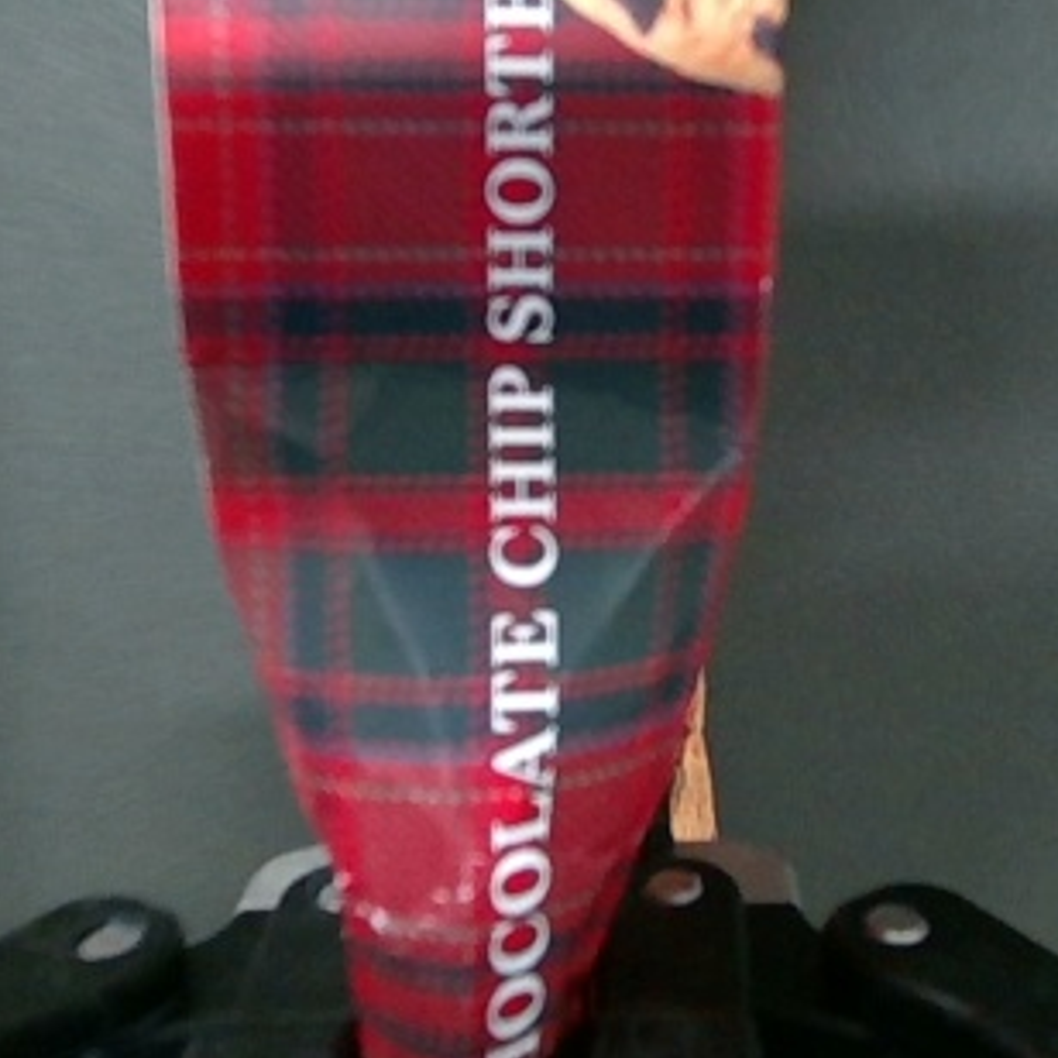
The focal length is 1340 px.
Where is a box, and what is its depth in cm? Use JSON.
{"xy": [479, 259], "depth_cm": 7.6}
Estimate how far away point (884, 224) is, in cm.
17.1
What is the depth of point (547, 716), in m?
0.082
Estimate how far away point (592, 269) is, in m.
0.077
